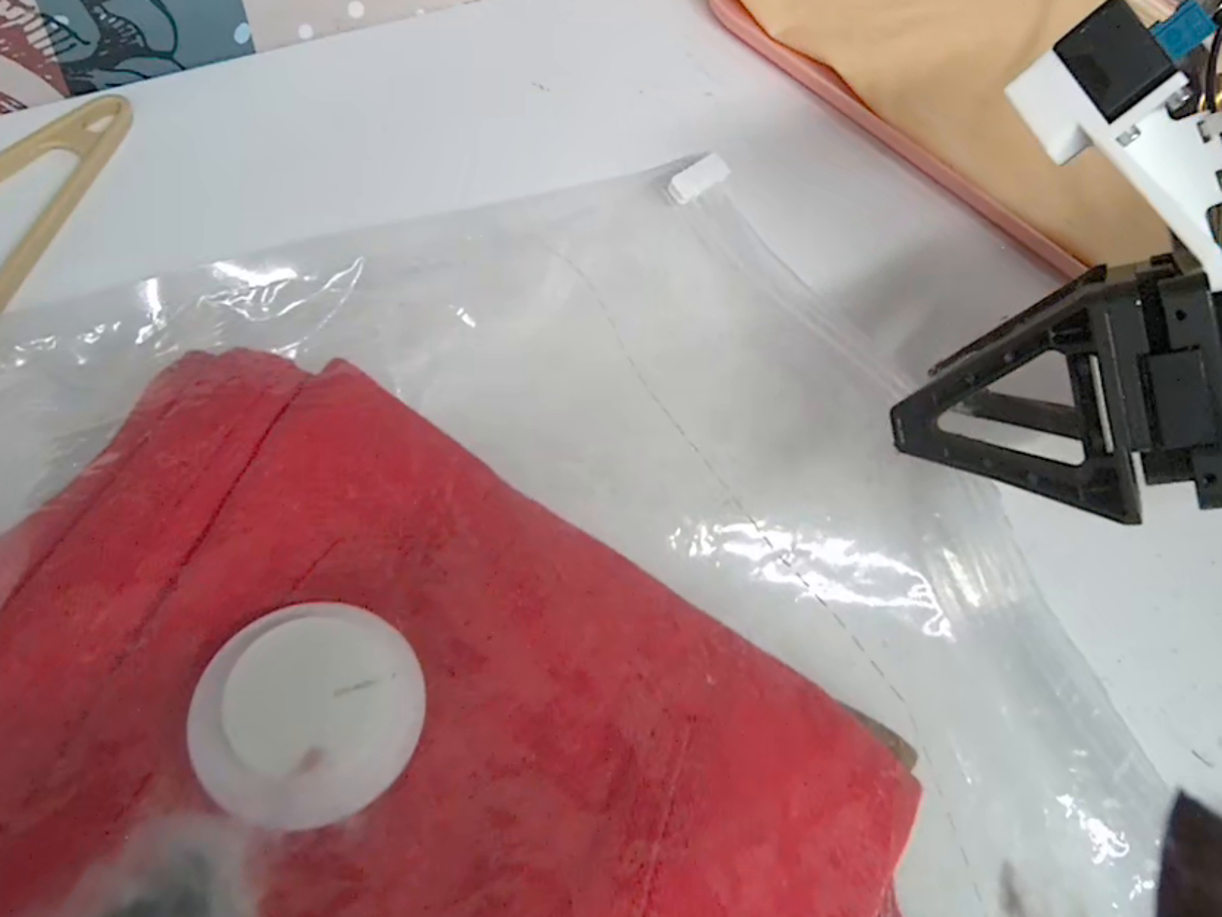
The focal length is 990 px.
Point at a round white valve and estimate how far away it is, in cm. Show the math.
Pixel: (309, 711)
Edges: (238, 634), (374, 800)
Size in pixels = √((374 - 238)² + (800 - 634)²) = 215 px
Physical size ≈ 5.1 cm
Distance from the camera = focal length × physical size / size in pixels = 990 × 5.1 / 215 = 23.5 cm
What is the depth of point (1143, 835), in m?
0.33
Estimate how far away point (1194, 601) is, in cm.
39.6
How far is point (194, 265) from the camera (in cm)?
40.8
